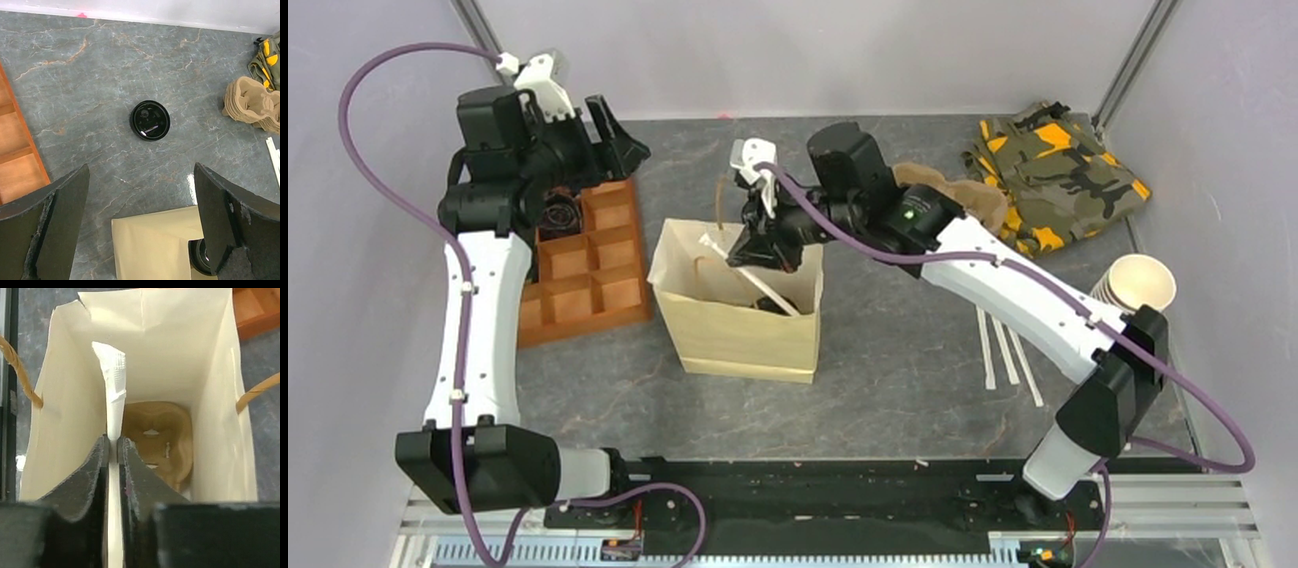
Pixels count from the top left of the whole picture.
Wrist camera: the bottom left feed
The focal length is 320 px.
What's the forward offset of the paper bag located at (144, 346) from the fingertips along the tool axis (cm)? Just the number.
11.0
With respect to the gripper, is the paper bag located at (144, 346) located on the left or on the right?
right
